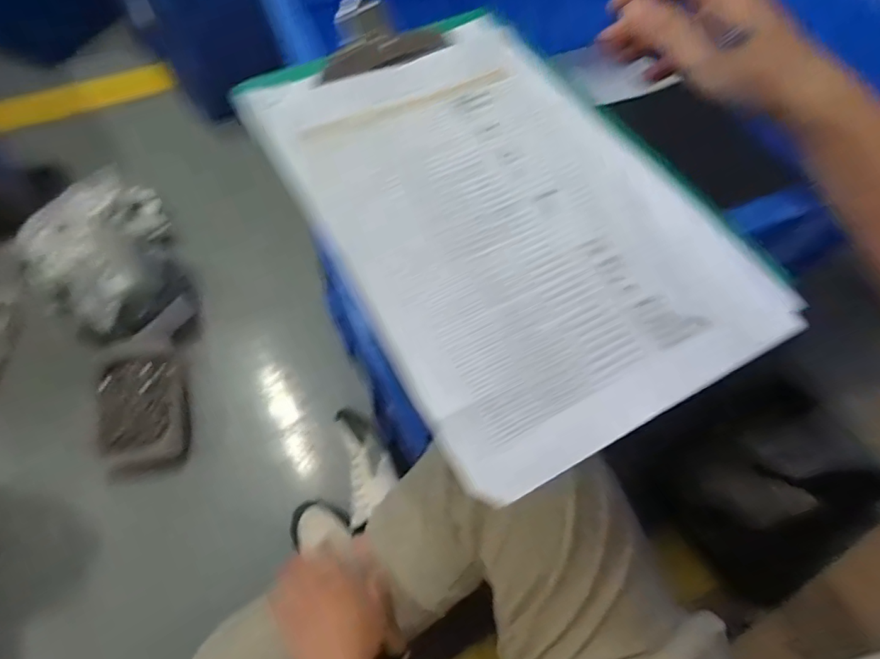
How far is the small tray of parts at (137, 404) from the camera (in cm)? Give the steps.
Opposite edges: (145, 348), (144, 473)
True size ~ 20.6 cm
Apparent size = sqrt((145 - 144)**2 + (473 - 348)**2) = 125 px
Focal length ~ 500 px
Distance from the camera = focal length * true size / apparent size = 500 * 20.6 / 125 = 82.4 cm
